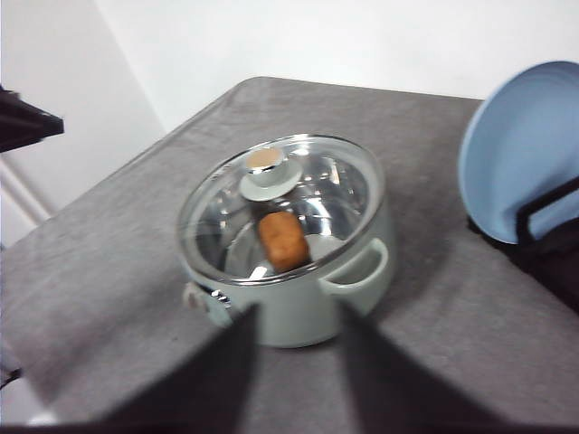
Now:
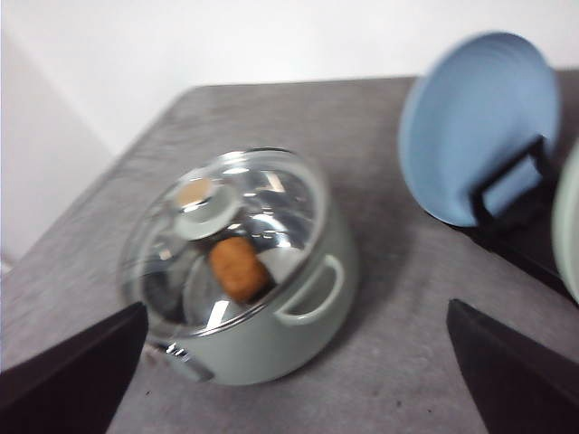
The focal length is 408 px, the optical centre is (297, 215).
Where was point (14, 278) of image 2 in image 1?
[63, 217]
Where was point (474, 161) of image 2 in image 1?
[525, 184]
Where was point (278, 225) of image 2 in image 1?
[324, 212]
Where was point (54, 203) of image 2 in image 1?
[102, 163]
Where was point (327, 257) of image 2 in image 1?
[375, 240]
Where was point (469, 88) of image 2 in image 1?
[535, 114]
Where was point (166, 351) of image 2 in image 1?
[210, 294]
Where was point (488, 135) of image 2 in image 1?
[544, 162]
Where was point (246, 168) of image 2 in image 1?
[309, 151]
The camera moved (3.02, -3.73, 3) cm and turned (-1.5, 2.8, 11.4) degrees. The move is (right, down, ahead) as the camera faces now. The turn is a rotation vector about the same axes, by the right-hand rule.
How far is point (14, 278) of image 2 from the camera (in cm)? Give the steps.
In image 1: (63, 217)
Lens distortion: small
Without the rotation = (63, 217) rotated by (1.5, -2.8, -11.4) degrees = (40, 256)
Disparity in x = 40 - 14 = 26 px
Pixels from centre = 40 - 297 = -257 px
Depth = (focal length * move right - pixels from centre * move ahead) / disparity = (408 * 3.02 - (-257) * 3) / 26 = (1232.16 - (-771)) / 26 = 2003.16 / 26 = 77.0 cm
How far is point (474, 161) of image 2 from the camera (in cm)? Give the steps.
In image 1: (525, 184)
Lens distortion: small
Without the rotation = (525, 184) rotated by (1.5, -2.8, -11.4) degrees = (489, 133)
Disparity in y = 133 - 161 = -28 px
Pixels from centre = 133 - 215 = -82 px
Depth = (focal length * move down - pixels from centre * move ahead) / disparity = (408 * (-3.73) - (-82) * 3) / (-28) = (-1521.84 - (-246)) / (-28) = -1275.84 / (-28) = 45.6 cm
